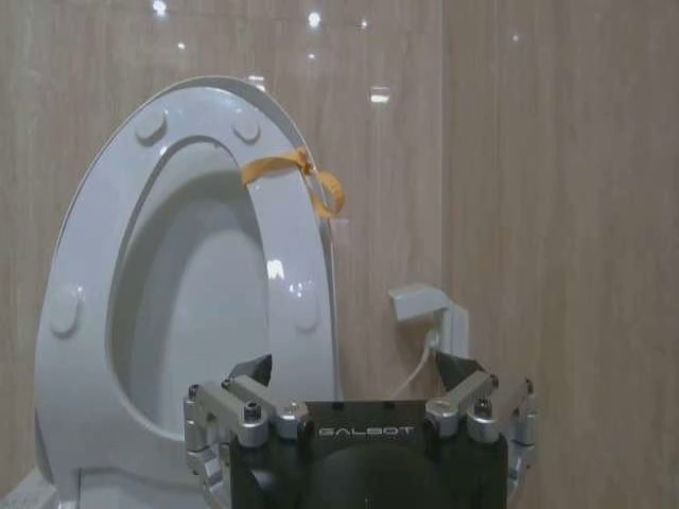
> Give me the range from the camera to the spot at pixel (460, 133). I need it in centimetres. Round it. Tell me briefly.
Estimated at 80 cm.
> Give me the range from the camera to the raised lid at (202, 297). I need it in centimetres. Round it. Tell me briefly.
Estimated at 52 cm.
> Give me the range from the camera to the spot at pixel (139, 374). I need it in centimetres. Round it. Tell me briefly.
Estimated at 47 cm.
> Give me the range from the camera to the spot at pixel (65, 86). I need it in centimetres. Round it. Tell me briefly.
Estimated at 77 cm.
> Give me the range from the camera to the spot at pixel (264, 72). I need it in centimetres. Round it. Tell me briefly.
Estimated at 82 cm.
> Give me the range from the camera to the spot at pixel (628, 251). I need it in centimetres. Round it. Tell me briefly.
Estimated at 38 cm.
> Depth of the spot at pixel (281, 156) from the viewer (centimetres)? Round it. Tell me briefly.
Depth: 47 cm.
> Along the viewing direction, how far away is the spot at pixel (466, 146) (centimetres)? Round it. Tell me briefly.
Roughly 77 cm.
